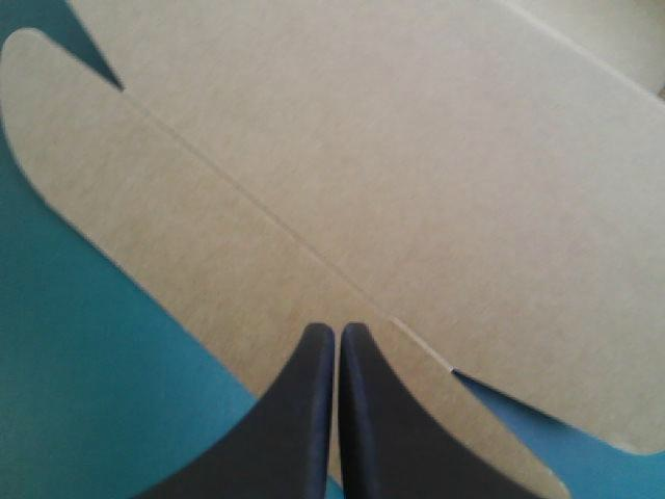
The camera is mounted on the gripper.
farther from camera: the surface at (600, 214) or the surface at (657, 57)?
The surface at (657, 57)
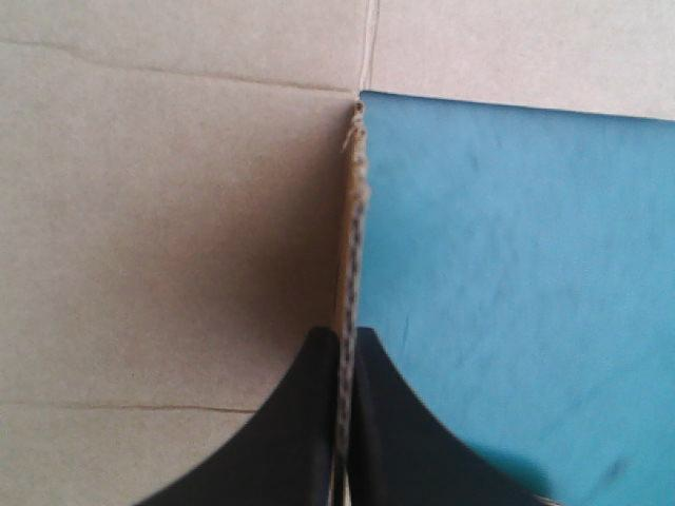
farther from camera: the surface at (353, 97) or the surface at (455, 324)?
The surface at (455, 324)
